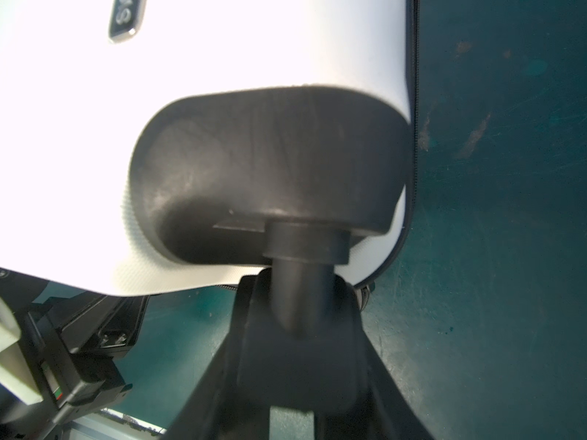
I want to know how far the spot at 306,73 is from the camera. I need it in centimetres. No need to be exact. ~6 cm.
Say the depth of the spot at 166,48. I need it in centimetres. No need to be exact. ~7 cm.
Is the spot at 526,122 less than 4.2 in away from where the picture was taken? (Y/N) N.
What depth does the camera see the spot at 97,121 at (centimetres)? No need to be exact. ~7 cm.
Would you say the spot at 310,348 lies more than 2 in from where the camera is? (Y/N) Y.
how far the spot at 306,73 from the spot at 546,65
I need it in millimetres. ~331 mm.
